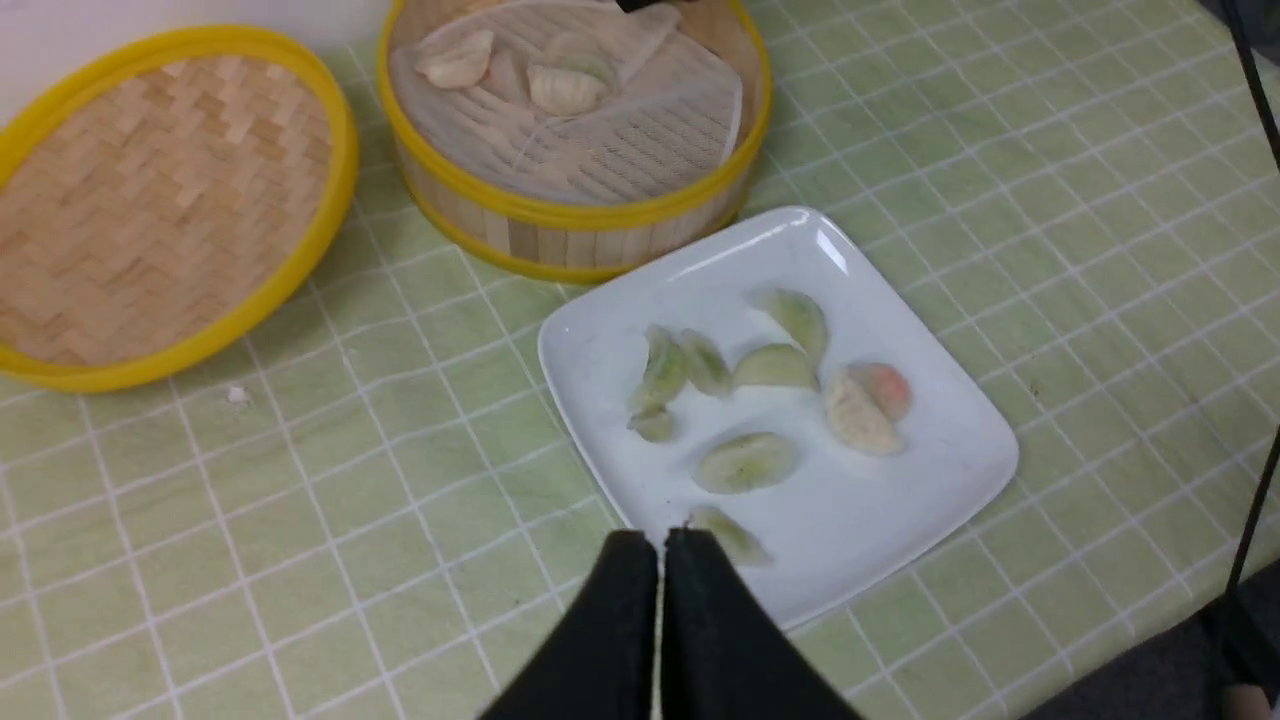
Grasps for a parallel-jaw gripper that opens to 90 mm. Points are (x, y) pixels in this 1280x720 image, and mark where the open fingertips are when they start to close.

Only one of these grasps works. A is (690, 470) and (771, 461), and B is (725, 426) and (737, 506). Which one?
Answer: B

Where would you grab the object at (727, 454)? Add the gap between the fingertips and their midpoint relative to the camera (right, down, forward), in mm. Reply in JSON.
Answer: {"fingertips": [[737, 423], [750, 507]], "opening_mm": 52, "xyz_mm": [59, 56, 533]}

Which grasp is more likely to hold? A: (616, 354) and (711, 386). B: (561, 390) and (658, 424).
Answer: A

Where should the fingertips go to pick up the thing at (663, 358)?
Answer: [[628, 366], [696, 387]]

